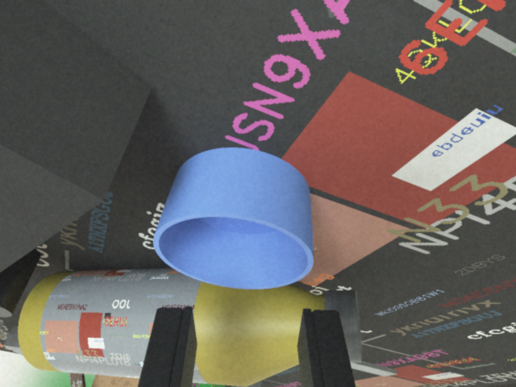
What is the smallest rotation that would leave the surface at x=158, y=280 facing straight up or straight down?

65°

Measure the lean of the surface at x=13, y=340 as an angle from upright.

0°

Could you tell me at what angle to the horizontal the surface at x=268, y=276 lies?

88°

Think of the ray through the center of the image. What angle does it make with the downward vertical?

54°

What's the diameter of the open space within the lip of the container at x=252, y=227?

5.0 cm

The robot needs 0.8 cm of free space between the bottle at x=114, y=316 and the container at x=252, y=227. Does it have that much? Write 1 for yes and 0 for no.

1

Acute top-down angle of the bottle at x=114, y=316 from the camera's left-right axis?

16°

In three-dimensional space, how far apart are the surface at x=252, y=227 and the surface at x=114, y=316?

8.1 cm

